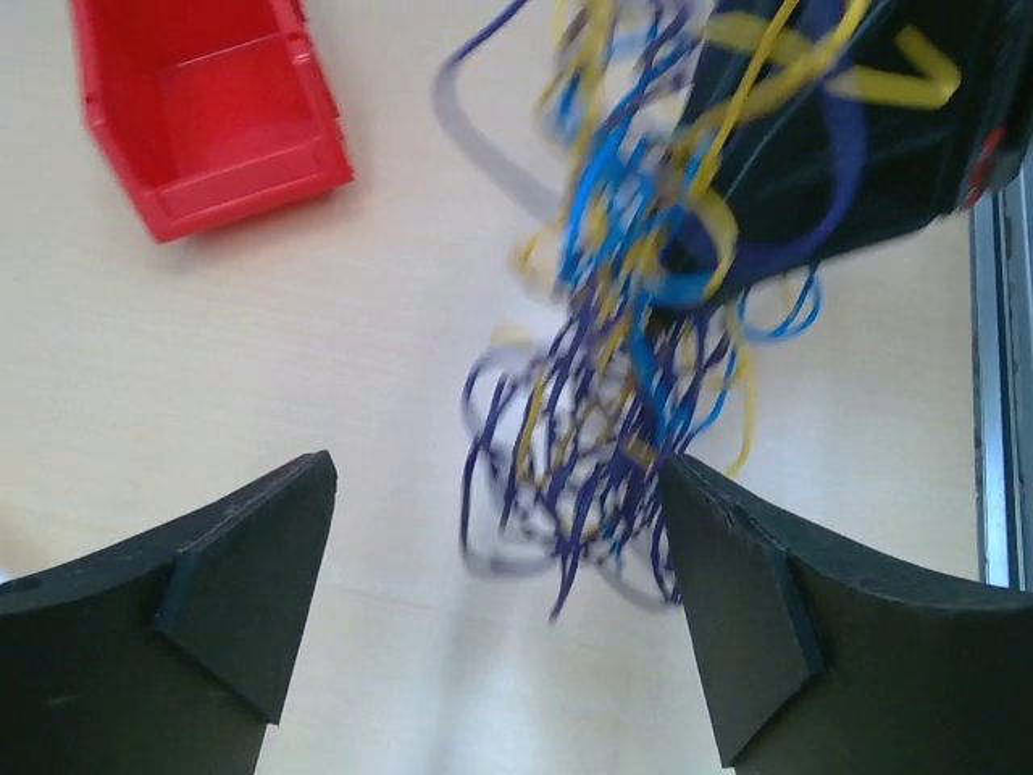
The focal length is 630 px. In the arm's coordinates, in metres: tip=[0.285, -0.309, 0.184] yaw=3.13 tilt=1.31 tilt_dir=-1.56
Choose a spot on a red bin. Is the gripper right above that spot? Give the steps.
Red bin: pixel (213, 108)
Spot straight below the gripper: (537, 574)
Offset right in the image ~ -0.213 m
Offset up in the image ~ 0.304 m
Image right, in the arm's axes = (cos(yaw), sin(yaw)) = (cos(3.13), sin(3.13)) = (-1.000, 0.012)
Image up, in the arm's axes = (-sin(yaw), cos(yaw)) = (-0.012, -1.000)
Move = offset right * image right + offset up * image up = -0.213 * (-1.000, 0.012) + 0.304 * (-0.012, -1.000) = (0.209, -0.307) m
Target = tip + move = (0.285, -0.309) + (0.209, -0.307) = (0.494, -0.616) m
Distance to move = sqrt(0.209**2 + (-0.307)**2) = 0.371 m
Lined up (within 0.02 m)? 0.371 >= 0.02, so no
